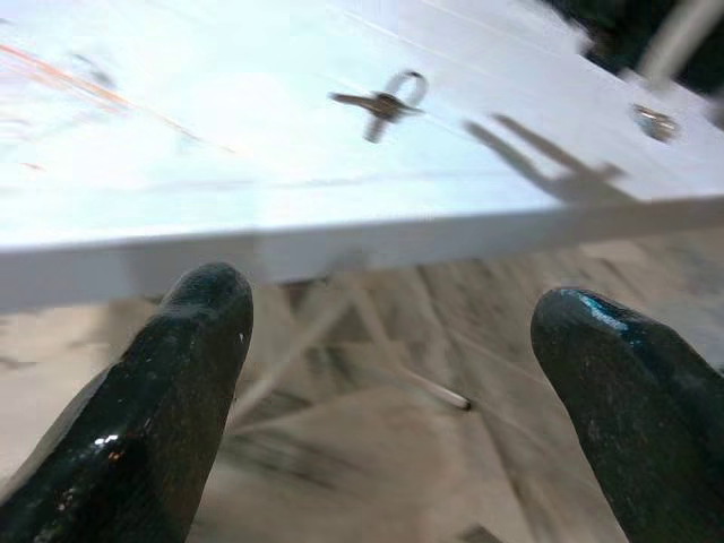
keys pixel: 385,102
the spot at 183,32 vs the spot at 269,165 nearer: the spot at 269,165
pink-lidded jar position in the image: not in frame
